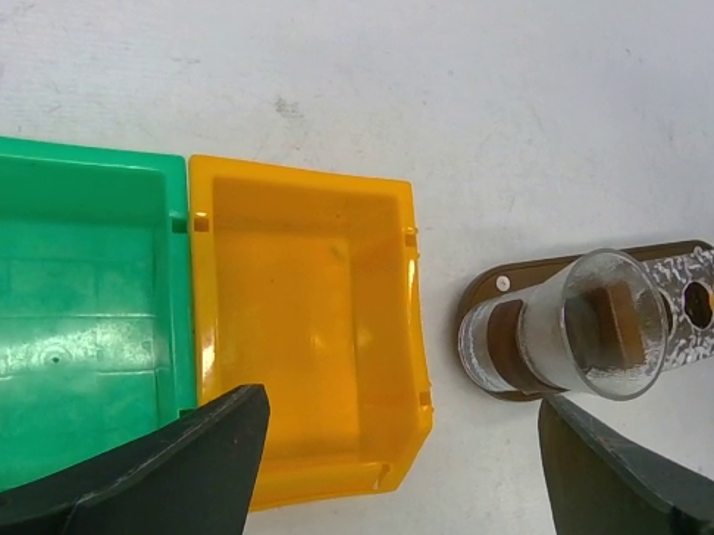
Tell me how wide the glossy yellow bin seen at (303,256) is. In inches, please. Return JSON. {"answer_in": 4.6}
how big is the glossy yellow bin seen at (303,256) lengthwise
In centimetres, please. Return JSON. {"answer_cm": 17.8}
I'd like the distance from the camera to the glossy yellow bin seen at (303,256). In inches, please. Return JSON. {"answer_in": 14.6}
